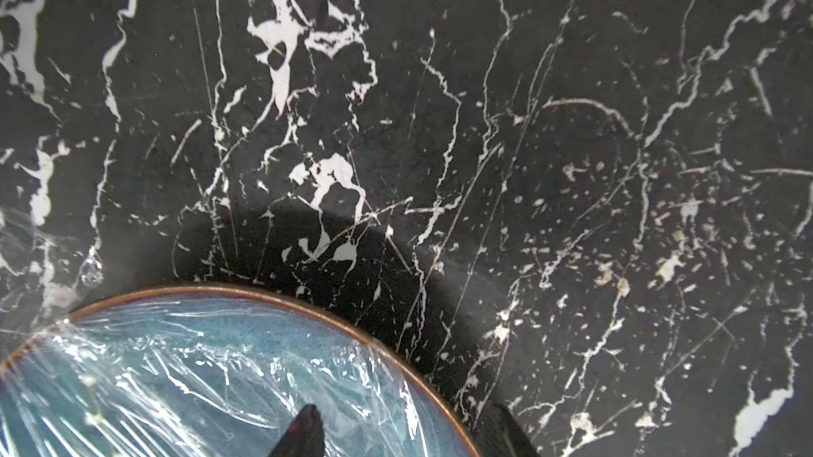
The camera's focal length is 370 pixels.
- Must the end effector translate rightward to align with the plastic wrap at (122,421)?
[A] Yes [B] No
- [B]
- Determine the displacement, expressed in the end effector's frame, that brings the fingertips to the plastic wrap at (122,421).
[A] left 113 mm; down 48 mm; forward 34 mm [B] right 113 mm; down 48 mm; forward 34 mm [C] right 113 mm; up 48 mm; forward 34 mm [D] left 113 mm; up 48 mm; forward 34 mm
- [A]
